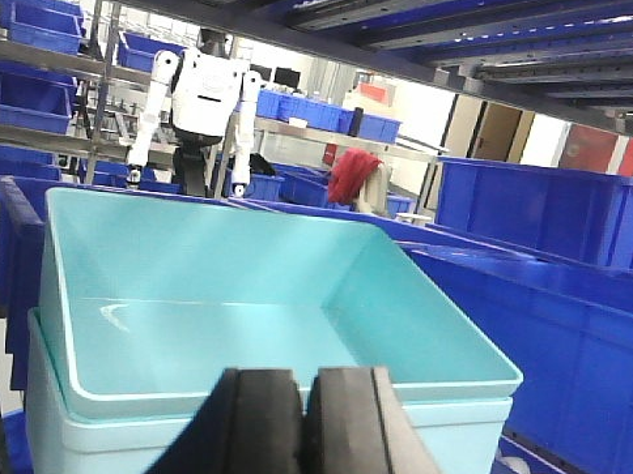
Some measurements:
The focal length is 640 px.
the point at (411, 405) distance from lens:
16.7 inches
closest to lens, the point at (321, 469) or the point at (434, 426):
the point at (321, 469)
closest to lens, the point at (205, 287) or the point at (489, 344):
the point at (489, 344)
camera range to the point at (526, 42):
44.4 inches
depth reading for the point at (434, 404):
17.0 inches
